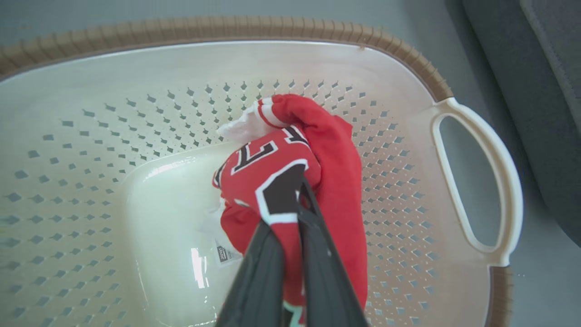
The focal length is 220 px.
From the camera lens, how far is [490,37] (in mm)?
315

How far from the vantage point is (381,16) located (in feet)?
1.14

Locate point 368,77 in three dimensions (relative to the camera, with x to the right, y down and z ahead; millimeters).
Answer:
(60, -75, 167)

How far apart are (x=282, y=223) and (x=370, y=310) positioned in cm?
17.5

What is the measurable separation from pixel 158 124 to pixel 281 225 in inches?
6.23

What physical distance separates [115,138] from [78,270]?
0.10 m

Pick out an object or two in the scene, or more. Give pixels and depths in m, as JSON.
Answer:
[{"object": "small white label sticker", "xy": [224, 254], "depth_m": 0.232}, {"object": "white loop handle", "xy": [481, 181], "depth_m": 0.354}]

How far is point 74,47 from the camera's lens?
98 mm

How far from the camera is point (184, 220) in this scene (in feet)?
0.74

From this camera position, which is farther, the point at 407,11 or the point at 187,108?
the point at 407,11

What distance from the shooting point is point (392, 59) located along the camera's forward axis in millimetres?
151

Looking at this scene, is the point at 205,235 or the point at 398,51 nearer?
the point at 398,51

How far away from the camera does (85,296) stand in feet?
0.51

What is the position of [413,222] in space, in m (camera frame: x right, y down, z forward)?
(0.104, 0.041, 0.184)

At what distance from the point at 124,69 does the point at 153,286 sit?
0.20 m

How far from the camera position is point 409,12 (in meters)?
0.37

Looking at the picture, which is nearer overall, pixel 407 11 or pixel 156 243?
pixel 156 243

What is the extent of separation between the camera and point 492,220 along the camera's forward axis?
1.140ft
